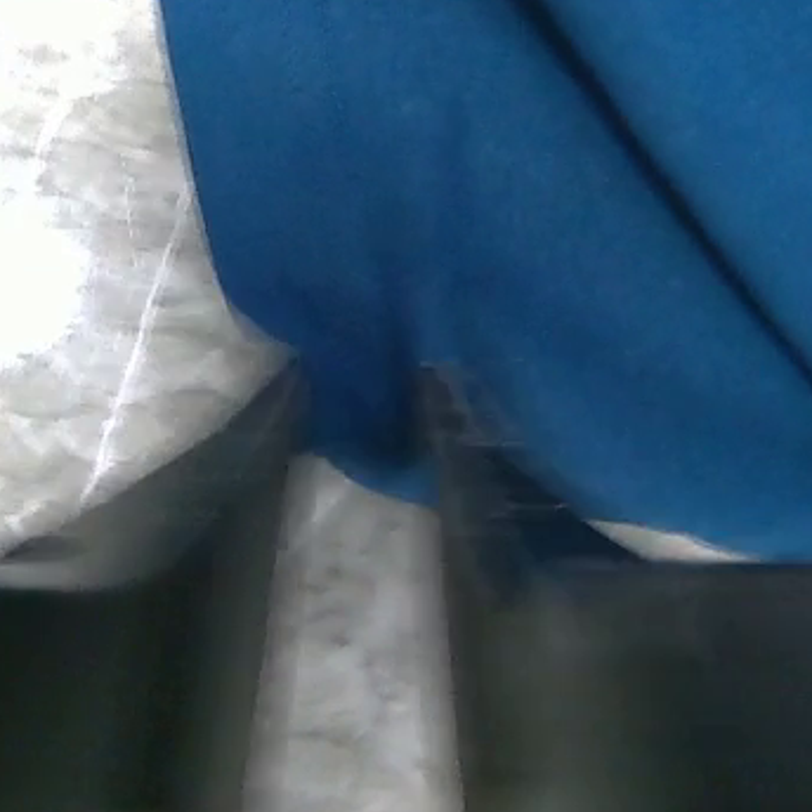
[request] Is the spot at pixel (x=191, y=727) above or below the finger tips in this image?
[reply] Below
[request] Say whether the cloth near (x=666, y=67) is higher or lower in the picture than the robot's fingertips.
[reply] Higher
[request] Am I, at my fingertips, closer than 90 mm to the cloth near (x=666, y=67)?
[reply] Yes
